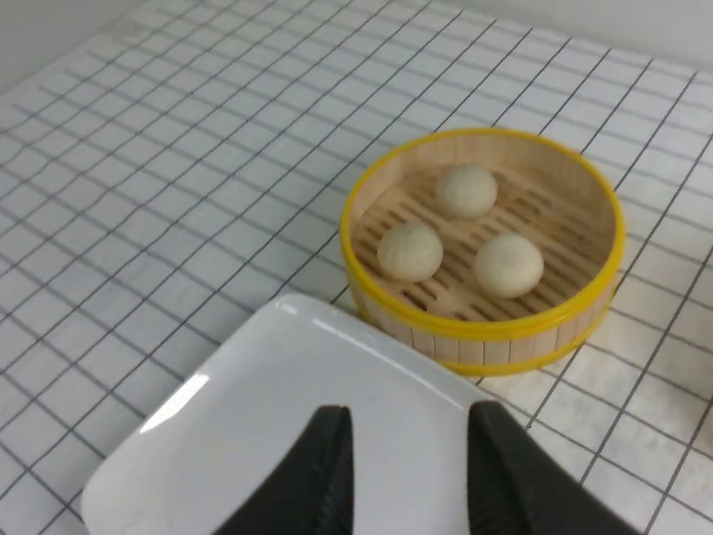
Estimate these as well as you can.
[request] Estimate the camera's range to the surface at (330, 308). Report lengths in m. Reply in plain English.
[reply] The surface at (330, 308) has a depth from the camera of 0.54 m.
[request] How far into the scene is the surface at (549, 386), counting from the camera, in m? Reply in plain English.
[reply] The camera sees the surface at (549, 386) at a depth of 0.49 m.
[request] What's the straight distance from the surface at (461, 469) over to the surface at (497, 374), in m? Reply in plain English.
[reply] The straight-line distance between the surface at (461, 469) and the surface at (497, 374) is 0.08 m.
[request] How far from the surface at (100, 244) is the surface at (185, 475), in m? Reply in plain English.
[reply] From the surface at (185, 475) to the surface at (100, 244) it is 0.27 m.
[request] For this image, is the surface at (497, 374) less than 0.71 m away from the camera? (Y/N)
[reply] Y
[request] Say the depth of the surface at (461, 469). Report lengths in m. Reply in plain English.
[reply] The surface at (461, 469) sits 0.46 m from the camera.
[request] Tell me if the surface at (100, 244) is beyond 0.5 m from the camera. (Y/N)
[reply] Y
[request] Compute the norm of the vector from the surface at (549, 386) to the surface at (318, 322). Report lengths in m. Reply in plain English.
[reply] Measured in 3D, the distance from the surface at (549, 386) to the surface at (318, 322) is 0.19 m.
